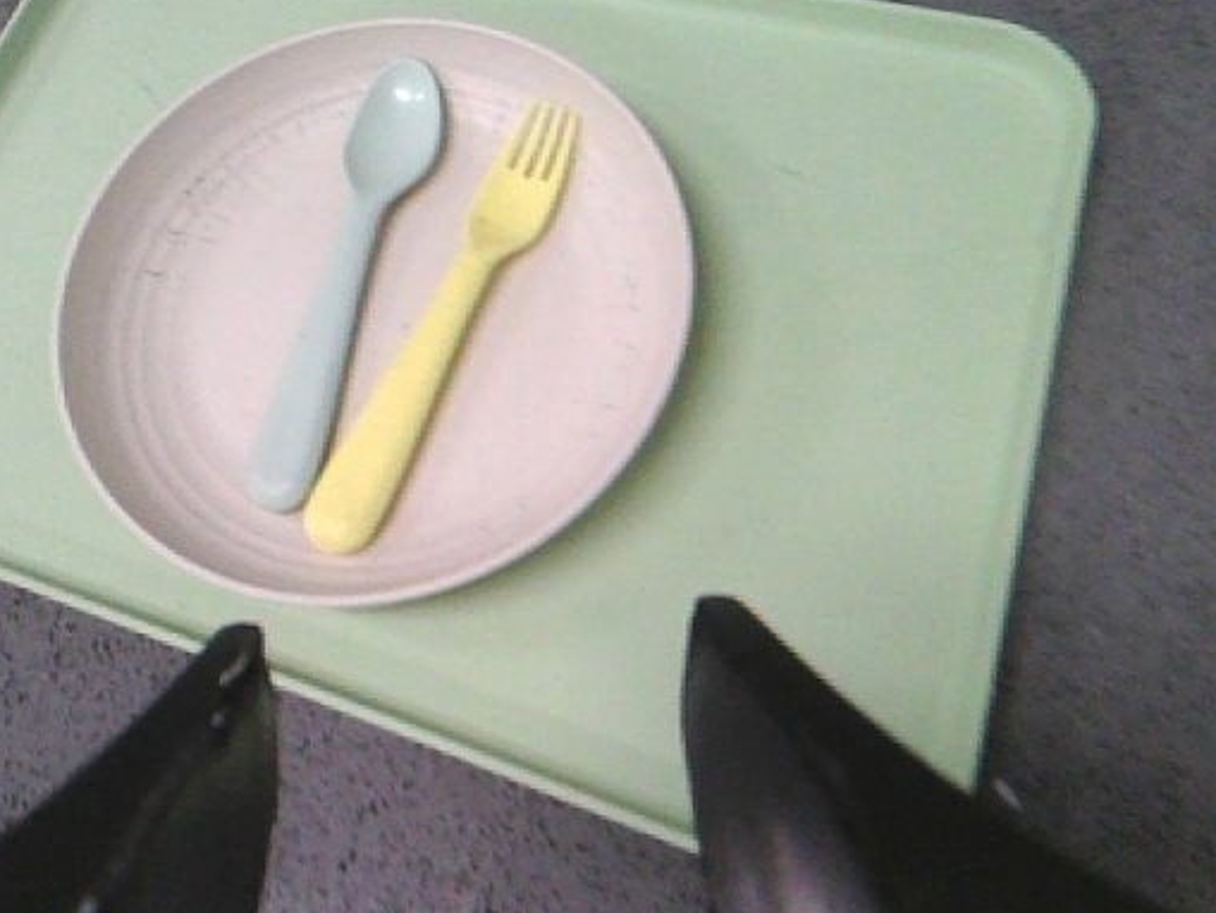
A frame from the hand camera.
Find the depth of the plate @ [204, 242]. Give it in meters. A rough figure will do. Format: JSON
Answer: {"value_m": 0.41}
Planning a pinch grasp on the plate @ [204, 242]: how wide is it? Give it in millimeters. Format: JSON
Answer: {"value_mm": 200}
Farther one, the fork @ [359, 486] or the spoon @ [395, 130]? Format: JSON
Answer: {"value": "spoon"}
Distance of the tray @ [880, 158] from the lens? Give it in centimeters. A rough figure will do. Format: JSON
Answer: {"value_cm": 38}
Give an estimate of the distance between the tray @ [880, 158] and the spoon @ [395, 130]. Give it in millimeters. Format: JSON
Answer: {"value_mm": 162}
